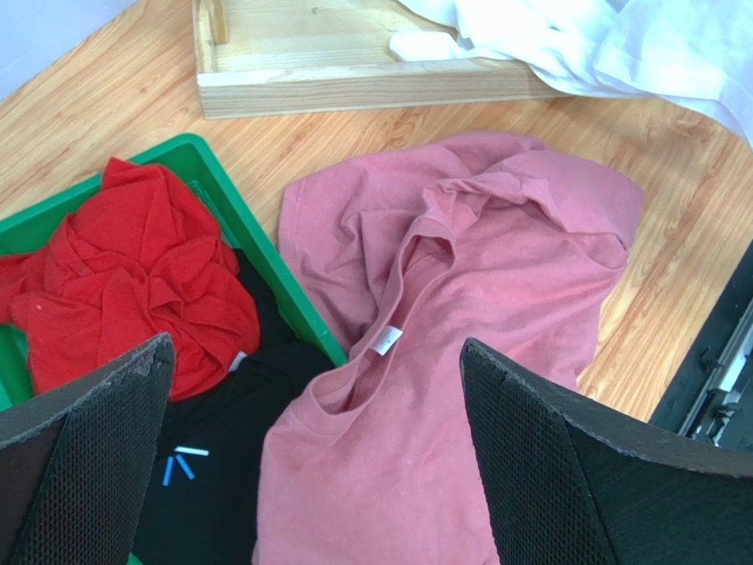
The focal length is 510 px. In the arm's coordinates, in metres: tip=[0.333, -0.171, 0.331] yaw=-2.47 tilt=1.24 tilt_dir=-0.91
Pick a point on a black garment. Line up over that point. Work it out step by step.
Black garment: pixel (197, 518)
Going straight down, the gripper lands at: (304, 424)
Gap right in the picture ≈ -0.078 m
Gap up in the picture ≈ -0.063 m
Picture right, in the arm's axes = (cos(yaw), sin(yaw)) = (cos(-2.47), sin(-2.47)) = (-0.783, -0.622)
Picture up, in the arm's axes = (-sin(yaw), cos(yaw)) = (0.622, -0.783)
Move = gap right × picture right + gap up × picture up = -0.078 × (-0.783, -0.622) + (-0.063) × (0.622, -0.783) = (0.022, 0.098) m
New position = tip + move = (0.333, -0.171) + (0.022, 0.098) = (0.355, -0.073) m
Distance to move = √(0.022² + 0.098²) = 0.100 m
Lined up already (within 0.02 m)? 0.100 ≥ 0.02, so no
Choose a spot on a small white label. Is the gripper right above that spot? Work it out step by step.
Small white label: pixel (390, 334)
Going straight down, the gripper lands at: (304, 424)
Gap right in the picture ≈ 0.069 m
Gap up in the picture ≈ 0.075 m
Picture right, in the arm's axes = (cos(yaw), sin(yaw)) = (cos(-2.47), sin(-2.47)) = (-0.783, -0.622)
Picture up, in the arm's axes = (-sin(yaw), cos(yaw)) = (0.622, -0.783)
Move = gap right × picture right + gap up × picture up = 0.069 × (-0.783, -0.622) + 0.075 × (0.622, -0.783) = (-0.007, -0.102) m
New position = tip + move = (0.333, -0.171) + (-0.007, -0.102) = (0.326, -0.273) m
Distance to move = √((-0.007)² + (-0.102)²) = 0.102 m
Lined up (within 0.02 m)? 0.102 ≥ 0.02, so no
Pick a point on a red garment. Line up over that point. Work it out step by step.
Red garment: pixel (130, 277)
Going straight down, the gripper lands at: (304, 424)
Gap right in the picture ≈ -0.143 m
Gap up in the picture ≈ 0.119 m
Picture right, in the arm's axes = (cos(yaw), sin(yaw)) = (cos(-2.47), sin(-2.47)) = (-0.783, -0.622)
Picture up, in the arm's axes = (-sin(yaw), cos(yaw)) = (0.622, -0.783)
Move = gap right × picture right + gap up × picture up = -0.143 × (-0.783, -0.622) + 0.119 × (0.622, -0.783) = (0.186, -0.004) m
New position = tip + move = (0.333, -0.171) + (0.186, -0.004) = (0.519, -0.175) m
Distance to move = √(0.186² + (-0.004)²) = 0.186 m
Lined up already (within 0.02 m)? 0.186 ≥ 0.02, so no
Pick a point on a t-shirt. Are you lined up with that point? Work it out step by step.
T-shirt: pixel (422, 255)
Going straight down, the gripper lands at: (304, 424)
Gap right in the picture ≈ 0.103 m
Gap up in the picture ≈ 0.154 m
Picture right, in the arm's axes = (cos(yaw), sin(yaw)) = (cos(-2.47), sin(-2.47)) = (-0.783, -0.622)
Picture up, in the arm's axes = (-sin(yaw), cos(yaw)) = (0.622, -0.783)
Move = gap right × picture right + gap up × picture up = 0.103 × (-0.783, -0.622) + 0.154 × (0.622, -0.783) = (0.015, -0.185) m
New position = tip + move = (0.333, -0.171) + (0.015, -0.185) = (0.348, -0.356) m
Distance to move = √(0.015² + (-0.185)²) = 0.186 m
Lined up (within 0.02 m)? 0.186 ≥ 0.02, so no
